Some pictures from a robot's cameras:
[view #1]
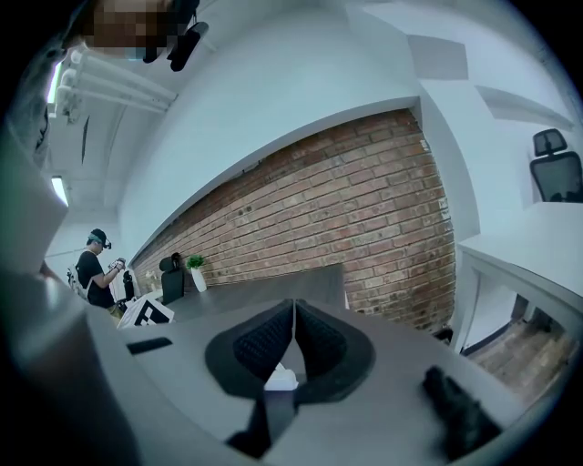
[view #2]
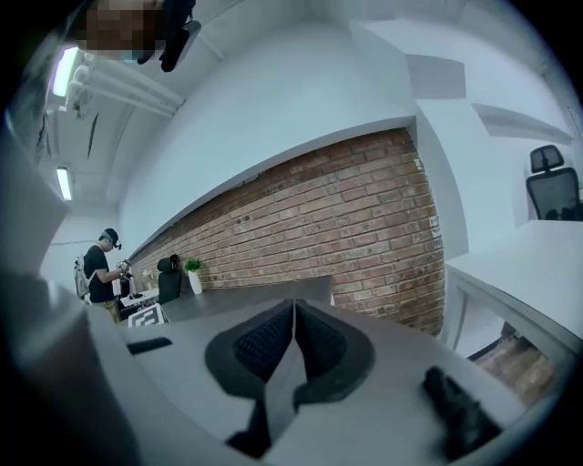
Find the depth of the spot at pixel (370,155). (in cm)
61.9

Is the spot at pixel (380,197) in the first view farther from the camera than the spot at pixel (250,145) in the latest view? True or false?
False

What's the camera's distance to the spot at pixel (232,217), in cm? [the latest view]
91.3

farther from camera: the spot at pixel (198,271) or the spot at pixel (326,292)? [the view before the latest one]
spot at pixel (198,271)

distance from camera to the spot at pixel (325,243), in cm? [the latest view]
72.1

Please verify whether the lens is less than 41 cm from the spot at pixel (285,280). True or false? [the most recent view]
False

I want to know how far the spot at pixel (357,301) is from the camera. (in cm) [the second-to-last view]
68.0

